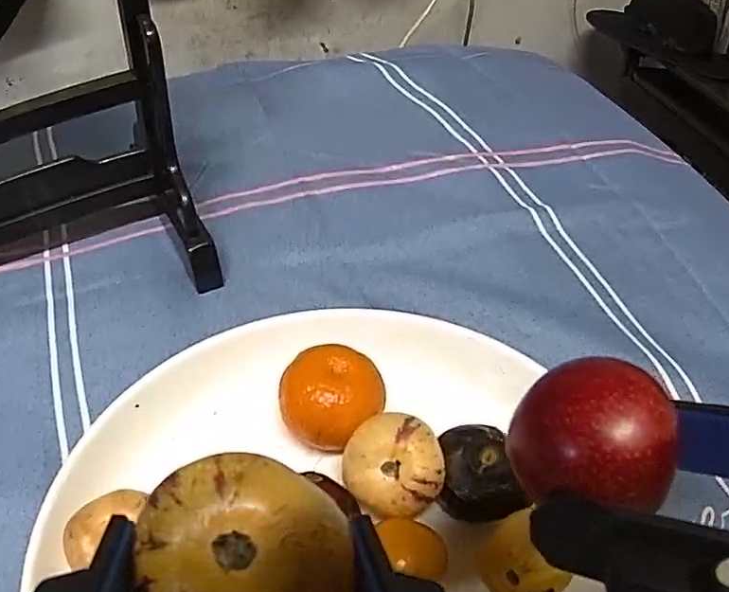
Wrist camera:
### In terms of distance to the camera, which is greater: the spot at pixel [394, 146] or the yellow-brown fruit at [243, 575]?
The spot at pixel [394, 146]

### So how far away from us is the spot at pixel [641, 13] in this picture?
0.976 m

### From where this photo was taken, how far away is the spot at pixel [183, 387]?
0.243 m

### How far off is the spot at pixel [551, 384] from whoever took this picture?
0.122 m

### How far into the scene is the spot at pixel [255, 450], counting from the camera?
0.245 m

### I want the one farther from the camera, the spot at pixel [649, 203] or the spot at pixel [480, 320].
The spot at pixel [649, 203]

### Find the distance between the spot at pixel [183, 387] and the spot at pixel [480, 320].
0.162 m

